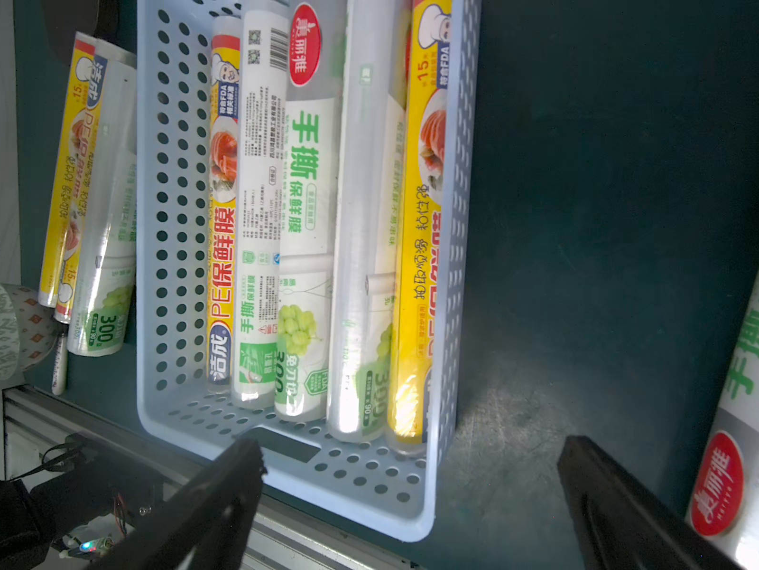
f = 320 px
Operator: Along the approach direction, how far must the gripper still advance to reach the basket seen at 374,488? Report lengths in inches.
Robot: 2.3 in
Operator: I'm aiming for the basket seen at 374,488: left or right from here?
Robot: left
